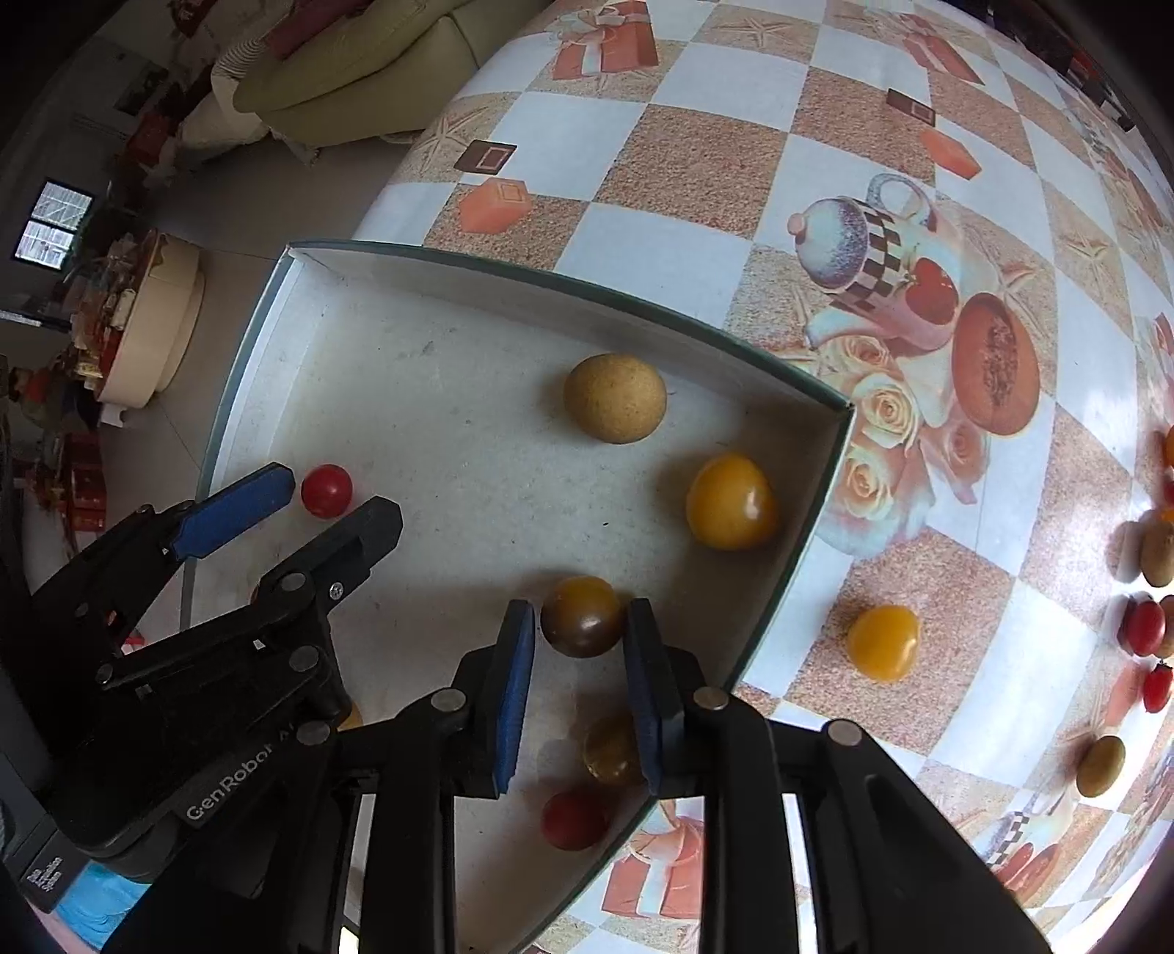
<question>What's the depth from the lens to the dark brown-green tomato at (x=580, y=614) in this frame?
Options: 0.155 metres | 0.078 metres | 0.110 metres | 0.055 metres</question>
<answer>0.110 metres</answer>
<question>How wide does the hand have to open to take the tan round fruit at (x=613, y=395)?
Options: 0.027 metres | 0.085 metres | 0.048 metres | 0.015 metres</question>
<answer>0.027 metres</answer>
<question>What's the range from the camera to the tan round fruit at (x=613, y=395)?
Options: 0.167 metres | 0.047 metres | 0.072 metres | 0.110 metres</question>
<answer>0.110 metres</answer>
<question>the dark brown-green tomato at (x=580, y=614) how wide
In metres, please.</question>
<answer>0.021 metres</answer>
